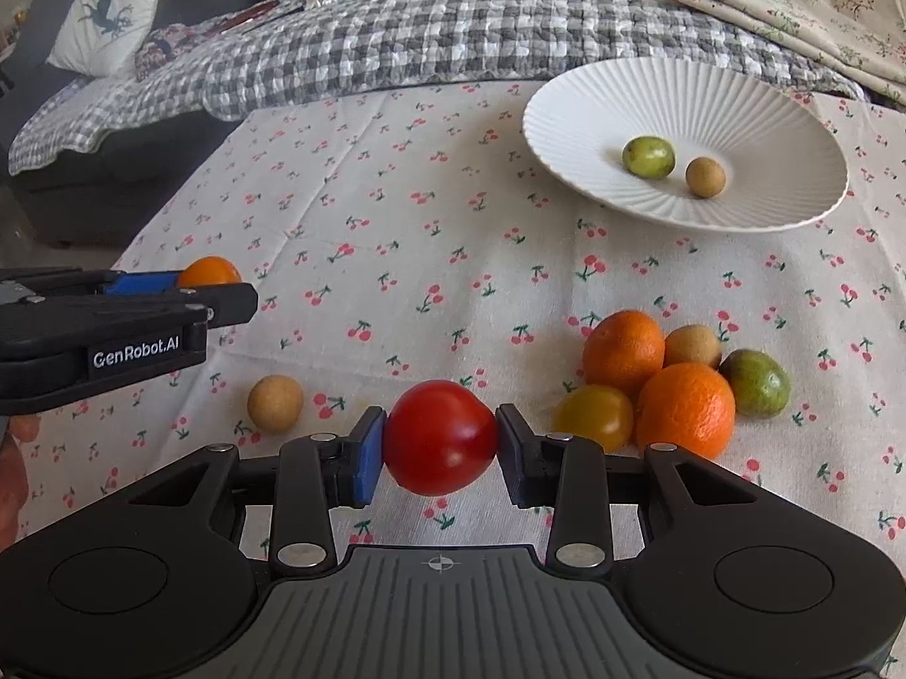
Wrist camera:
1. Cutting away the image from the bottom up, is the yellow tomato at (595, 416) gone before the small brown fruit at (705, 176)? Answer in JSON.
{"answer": "yes"}
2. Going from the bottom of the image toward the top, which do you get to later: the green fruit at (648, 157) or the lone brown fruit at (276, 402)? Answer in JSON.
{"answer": "the green fruit"}
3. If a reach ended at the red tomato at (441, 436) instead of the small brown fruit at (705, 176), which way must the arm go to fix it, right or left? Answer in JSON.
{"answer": "right"}
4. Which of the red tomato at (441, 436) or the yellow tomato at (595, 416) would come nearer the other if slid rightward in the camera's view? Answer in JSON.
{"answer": "the red tomato"}
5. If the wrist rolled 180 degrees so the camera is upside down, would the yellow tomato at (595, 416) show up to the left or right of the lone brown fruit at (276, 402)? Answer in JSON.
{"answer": "left"}
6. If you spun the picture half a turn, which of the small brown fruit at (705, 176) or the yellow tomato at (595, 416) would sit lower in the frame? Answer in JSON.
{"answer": "the small brown fruit"}
